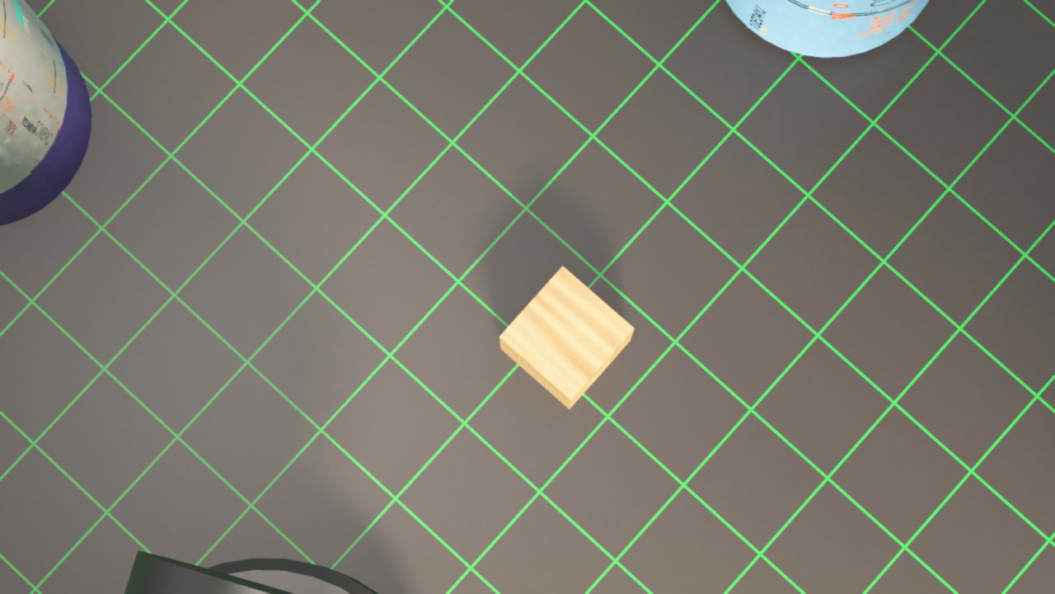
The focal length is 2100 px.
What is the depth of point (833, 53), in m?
0.731
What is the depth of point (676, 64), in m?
0.742
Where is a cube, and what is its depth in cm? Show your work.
Location: (565, 337)
Endpoints: (531, 376), (599, 298)
Apparent span = sqrt((599 - 531)^2 + (376 - 298)^2) = 103 px
True span ≈ 3.5 cm
Distance from the camera = focal length * true span / apparent span = 2100 * 3.5 / 103 = 71.4 cm
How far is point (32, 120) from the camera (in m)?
0.667
